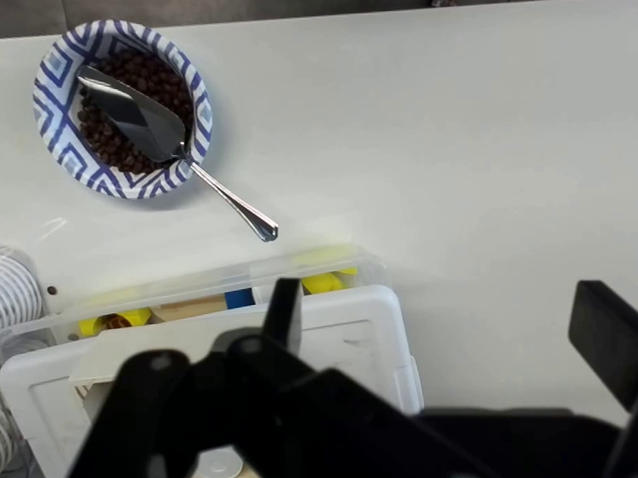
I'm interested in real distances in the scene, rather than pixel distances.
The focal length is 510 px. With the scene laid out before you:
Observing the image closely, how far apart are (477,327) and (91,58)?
17.96 inches

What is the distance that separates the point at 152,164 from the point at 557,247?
408 mm

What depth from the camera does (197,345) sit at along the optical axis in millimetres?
365

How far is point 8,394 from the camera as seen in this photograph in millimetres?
425

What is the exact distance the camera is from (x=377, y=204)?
50.4 centimetres

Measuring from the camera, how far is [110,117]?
45.9 cm

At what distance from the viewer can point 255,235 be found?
1.686 ft

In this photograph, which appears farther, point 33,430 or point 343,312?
point 33,430

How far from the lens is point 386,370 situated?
416 mm

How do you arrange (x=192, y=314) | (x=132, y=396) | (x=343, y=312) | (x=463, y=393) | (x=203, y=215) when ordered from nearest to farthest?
(x=132, y=396) < (x=343, y=312) < (x=192, y=314) < (x=203, y=215) < (x=463, y=393)

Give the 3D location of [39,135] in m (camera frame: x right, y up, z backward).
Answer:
(-0.263, 0.098, -0.489)

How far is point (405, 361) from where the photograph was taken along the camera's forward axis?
0.412m

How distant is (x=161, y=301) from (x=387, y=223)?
8.94 inches

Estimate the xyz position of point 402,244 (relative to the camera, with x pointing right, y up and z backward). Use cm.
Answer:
(8.6, -0.6, -51.6)

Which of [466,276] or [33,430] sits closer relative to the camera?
[33,430]

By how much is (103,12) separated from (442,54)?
3.555ft

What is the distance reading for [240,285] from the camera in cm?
46.3

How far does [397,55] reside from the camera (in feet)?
1.519

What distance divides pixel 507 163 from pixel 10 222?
493mm

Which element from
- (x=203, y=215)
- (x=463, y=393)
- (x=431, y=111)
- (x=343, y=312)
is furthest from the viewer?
(x=463, y=393)

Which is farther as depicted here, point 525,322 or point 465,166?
point 525,322

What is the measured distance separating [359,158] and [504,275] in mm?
197

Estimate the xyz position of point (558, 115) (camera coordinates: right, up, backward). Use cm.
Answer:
(23.0, 11.8, -47.6)
